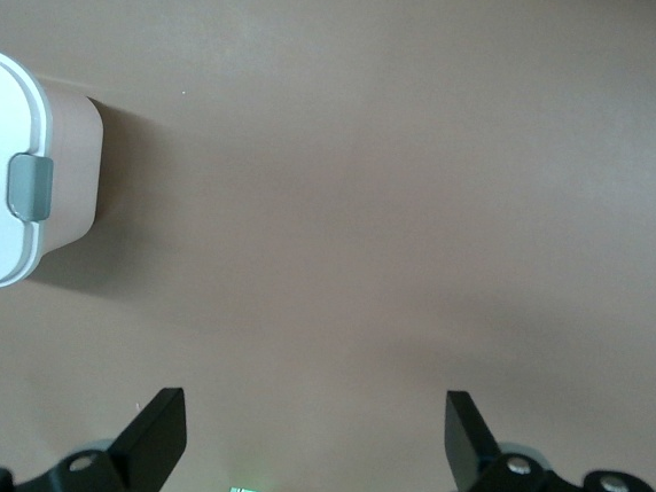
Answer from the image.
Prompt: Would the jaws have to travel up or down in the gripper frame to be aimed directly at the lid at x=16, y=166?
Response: Up

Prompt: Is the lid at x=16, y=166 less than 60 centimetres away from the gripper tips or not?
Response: Yep

